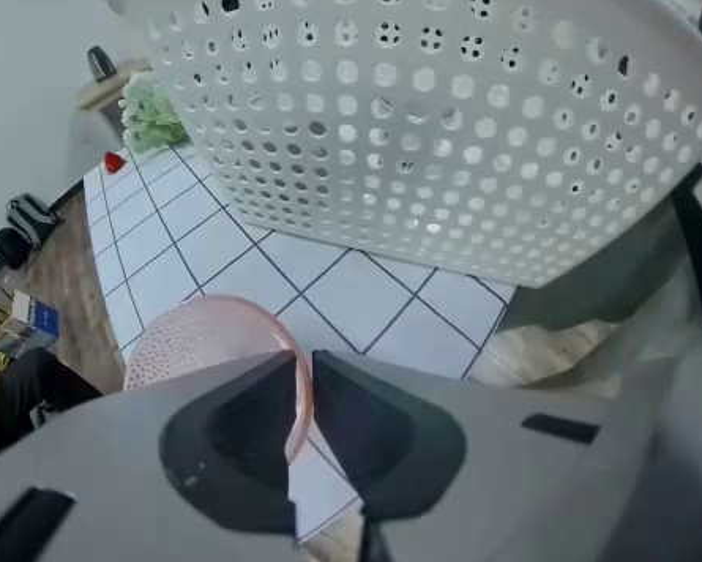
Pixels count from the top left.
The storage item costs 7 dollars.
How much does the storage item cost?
It costs 7 dollars.

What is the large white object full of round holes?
A plastic basket

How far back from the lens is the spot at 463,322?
About 198 millimeters.

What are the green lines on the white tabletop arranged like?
The lines are dark rather than green, and they form a grid.

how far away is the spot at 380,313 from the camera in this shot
That's 199 millimeters.

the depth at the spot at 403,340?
The depth is 192 millimeters.

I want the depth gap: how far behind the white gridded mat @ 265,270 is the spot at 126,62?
Around 556 millimeters, I think.

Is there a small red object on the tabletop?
Yes, there is a small red object near the far end of the tabletop.

